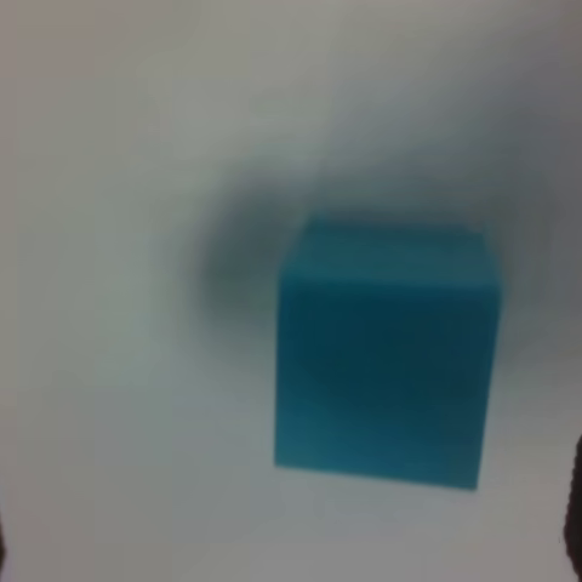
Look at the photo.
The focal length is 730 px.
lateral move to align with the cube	0.021m right
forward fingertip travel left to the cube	0.021m
